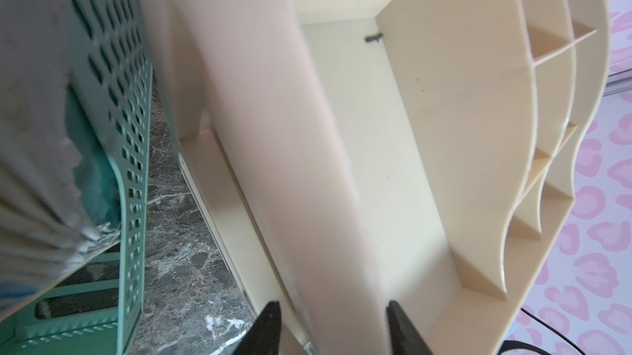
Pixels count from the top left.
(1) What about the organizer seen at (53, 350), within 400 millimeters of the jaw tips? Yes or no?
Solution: yes
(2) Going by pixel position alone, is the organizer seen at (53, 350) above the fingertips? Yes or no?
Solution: no
